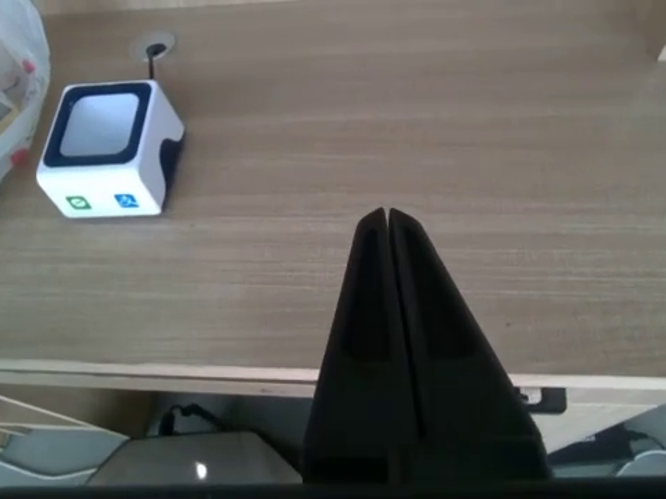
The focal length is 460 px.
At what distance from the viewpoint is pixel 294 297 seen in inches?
14.75

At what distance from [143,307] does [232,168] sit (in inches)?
6.32

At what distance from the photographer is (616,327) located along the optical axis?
1.107ft

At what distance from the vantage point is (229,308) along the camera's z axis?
37.5 centimetres

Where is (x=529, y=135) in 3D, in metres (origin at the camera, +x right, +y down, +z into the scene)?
(0.197, -0.115, 0.446)

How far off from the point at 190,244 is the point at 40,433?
952mm

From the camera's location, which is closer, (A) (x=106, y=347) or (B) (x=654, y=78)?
(A) (x=106, y=347)

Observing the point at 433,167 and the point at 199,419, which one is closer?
the point at 433,167

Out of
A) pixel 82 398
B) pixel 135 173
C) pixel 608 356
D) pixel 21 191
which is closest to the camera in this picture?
pixel 608 356

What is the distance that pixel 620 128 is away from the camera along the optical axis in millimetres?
441

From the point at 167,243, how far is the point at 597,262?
1.226 ft

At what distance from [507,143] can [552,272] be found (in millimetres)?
146

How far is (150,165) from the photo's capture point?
40.9cm

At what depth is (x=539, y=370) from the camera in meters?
0.33

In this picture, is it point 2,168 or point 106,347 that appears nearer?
point 106,347

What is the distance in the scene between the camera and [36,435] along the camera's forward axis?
105.9 cm

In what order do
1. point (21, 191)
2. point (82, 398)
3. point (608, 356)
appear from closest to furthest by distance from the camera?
point (608, 356) < point (21, 191) < point (82, 398)

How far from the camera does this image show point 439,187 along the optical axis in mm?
421

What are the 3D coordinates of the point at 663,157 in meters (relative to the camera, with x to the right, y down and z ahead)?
(0.314, -0.088, 0.416)

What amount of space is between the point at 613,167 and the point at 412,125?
0.20 metres

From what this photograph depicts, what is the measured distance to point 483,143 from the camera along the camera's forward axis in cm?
44.6

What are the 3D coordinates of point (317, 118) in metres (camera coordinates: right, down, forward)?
(-0.016, -0.141, 0.484)

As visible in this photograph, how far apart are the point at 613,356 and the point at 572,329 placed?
0.03 metres
